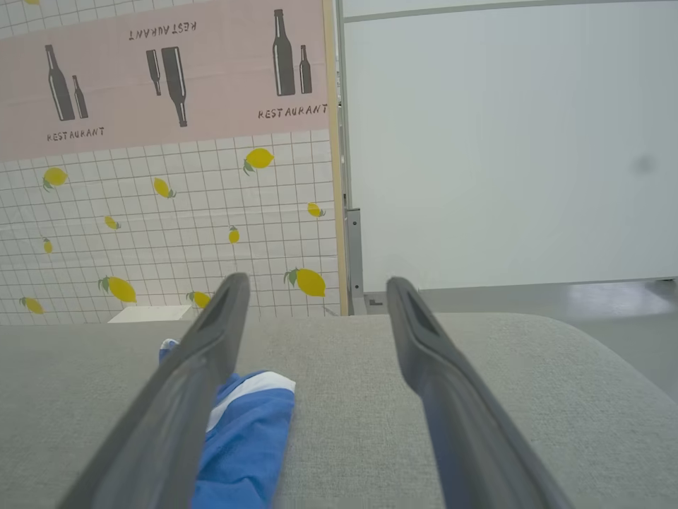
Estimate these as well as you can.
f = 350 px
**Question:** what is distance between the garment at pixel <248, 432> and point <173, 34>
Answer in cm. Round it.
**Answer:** 91 cm

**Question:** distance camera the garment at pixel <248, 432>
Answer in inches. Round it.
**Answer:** 10 in

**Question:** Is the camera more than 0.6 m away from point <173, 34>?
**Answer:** yes

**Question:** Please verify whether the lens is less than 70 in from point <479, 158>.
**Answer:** yes

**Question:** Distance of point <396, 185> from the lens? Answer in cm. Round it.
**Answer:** 107 cm

